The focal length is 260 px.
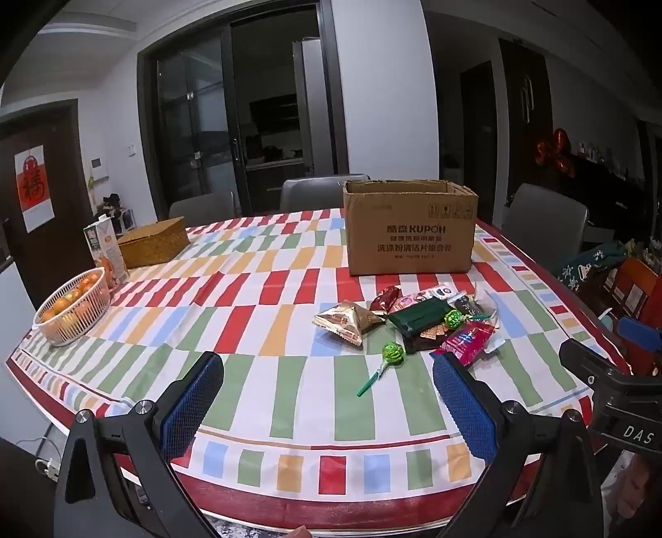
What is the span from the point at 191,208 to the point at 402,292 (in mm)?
959

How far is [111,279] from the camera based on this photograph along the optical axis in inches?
20.31

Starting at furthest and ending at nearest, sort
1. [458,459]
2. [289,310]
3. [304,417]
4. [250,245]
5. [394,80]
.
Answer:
[394,80], [250,245], [289,310], [304,417], [458,459]

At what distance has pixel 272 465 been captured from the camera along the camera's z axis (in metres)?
0.181

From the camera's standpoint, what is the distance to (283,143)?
3.325 meters

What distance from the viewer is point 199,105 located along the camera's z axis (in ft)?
4.444

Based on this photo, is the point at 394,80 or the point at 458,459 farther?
the point at 394,80

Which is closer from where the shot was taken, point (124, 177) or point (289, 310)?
point (289, 310)

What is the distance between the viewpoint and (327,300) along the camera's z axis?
1.320 feet

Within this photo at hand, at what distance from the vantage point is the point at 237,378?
0.908 ft

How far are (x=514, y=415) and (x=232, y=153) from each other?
1903 mm

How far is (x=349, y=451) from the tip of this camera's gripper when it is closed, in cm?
13.3

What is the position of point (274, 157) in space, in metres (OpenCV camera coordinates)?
(-0.804, -1.843, 3.418)

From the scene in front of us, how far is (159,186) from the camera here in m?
1.649

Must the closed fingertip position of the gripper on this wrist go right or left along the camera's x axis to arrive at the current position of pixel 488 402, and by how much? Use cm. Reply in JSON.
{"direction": "right", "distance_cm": 5.3}

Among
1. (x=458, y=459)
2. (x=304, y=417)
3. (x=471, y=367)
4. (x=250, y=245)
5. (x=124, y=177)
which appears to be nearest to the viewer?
(x=458, y=459)

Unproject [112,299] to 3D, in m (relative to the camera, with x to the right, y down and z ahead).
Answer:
(-0.550, 0.045, 0.474)

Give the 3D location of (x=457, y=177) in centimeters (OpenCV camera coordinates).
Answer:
(190.5, -153.0, 316.2)

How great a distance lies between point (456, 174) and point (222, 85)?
10.601 ft

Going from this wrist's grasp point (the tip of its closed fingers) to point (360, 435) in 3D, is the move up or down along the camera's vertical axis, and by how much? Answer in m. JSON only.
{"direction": "down", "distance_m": 0.109}

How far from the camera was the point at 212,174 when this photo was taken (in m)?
1.644

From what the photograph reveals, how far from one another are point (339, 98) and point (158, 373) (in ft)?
5.231

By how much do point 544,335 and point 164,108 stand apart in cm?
241.2

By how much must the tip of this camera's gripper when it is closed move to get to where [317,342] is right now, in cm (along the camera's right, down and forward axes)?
(-1.3, 4.4, 19.4)

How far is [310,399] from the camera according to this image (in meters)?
0.248

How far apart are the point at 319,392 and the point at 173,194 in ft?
6.946

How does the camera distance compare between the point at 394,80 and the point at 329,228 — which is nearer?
the point at 329,228
